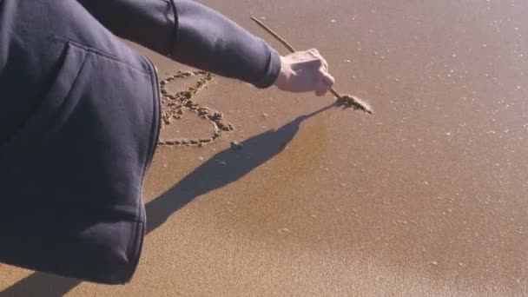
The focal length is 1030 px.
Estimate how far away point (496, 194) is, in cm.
174.3
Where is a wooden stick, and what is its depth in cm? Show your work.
Pixel: (336, 94)
Edges: (251, 16), (371, 114)
Apparent size = sqrt((371 - 251)^2 + (114 - 16)^2) = 155 px
True size: about 29.0 cm
Depth = focal length * true size / apparent size = 1030 * 29.0 / 155 = 192.7 cm
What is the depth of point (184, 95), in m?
1.956
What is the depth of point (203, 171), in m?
1.777
